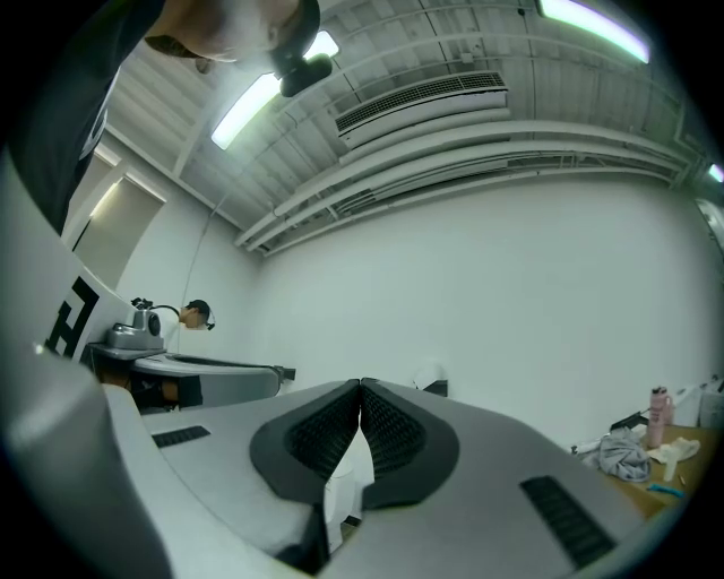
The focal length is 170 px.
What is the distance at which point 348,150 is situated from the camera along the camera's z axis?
1335mm

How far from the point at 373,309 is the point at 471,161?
1.406 metres

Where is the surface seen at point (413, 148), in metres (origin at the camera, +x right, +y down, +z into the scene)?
(0.369, -1.005, 1.007)

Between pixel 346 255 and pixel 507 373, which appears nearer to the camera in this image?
pixel 507 373

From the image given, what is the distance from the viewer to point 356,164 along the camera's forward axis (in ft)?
3.805

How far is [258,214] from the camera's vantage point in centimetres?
201.0

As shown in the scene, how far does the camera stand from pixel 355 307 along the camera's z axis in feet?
4.079

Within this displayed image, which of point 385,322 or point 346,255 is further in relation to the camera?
point 346,255

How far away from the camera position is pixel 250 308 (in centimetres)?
200.3

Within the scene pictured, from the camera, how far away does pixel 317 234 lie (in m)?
1.895

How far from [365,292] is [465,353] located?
0.760 meters

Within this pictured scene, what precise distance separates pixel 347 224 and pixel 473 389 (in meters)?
1.697

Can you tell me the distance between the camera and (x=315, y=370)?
117.8cm

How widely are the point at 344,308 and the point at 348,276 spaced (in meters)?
0.273

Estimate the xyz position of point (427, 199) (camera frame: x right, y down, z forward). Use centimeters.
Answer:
(56.9, -77.7, 135.5)

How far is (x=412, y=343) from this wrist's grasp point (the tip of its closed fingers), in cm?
93.5

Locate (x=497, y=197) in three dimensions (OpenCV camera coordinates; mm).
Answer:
(1059, -711, 1044)

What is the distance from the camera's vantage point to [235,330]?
1.802 metres

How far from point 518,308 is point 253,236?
2.822m

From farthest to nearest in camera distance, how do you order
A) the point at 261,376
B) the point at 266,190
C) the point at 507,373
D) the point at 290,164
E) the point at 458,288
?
1. the point at 266,190
2. the point at 290,164
3. the point at 458,288
4. the point at 507,373
5. the point at 261,376

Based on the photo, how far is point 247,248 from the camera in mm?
2109

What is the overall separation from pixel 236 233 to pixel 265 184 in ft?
2.982

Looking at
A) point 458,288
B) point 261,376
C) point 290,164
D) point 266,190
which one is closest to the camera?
point 261,376

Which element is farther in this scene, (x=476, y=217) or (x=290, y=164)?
(x=290, y=164)

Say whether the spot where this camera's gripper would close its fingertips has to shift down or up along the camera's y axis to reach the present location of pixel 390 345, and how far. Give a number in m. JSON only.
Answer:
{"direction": "down", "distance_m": 0.300}

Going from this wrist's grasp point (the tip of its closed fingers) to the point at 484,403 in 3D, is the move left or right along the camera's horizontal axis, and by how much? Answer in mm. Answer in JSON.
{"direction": "right", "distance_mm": 617}

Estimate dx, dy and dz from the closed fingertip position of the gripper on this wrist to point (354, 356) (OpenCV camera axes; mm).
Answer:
(-43, 403, 975)
